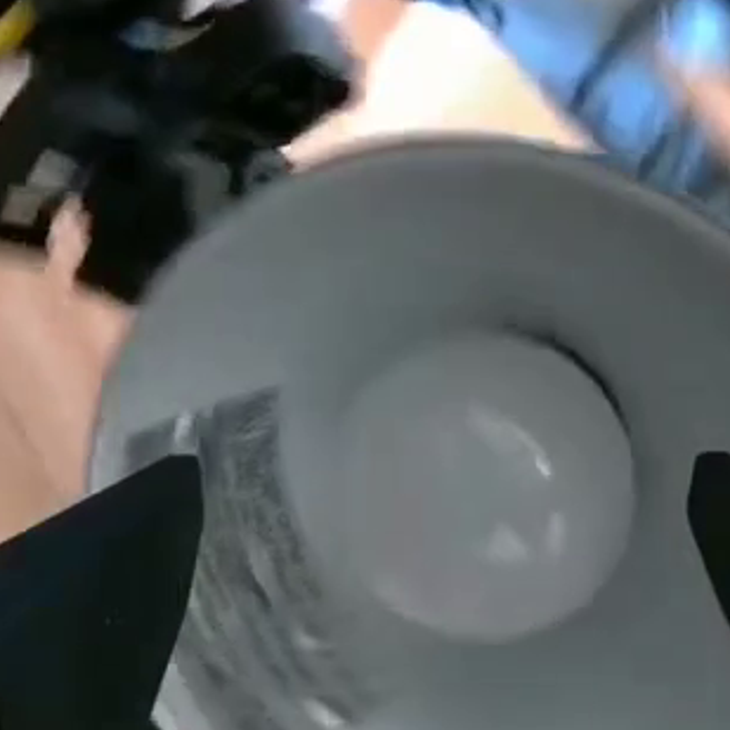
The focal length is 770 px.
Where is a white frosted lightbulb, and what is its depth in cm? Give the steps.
Location: (485, 485)
Edge pixels: (463, 637), (508, 336)
Span in pixels = sqrt((508 - 463)^2 + (637 - 336)^2) = 304 px
True span ≈ 7.1 cm
Distance = focal length * true span / span in pixels = 770 * 7.1 / 304 = 18.0 cm
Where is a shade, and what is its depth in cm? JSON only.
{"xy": [296, 329], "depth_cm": 16.0}
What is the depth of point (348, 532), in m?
0.181
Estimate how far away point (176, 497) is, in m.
0.096
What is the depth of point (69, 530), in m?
0.080
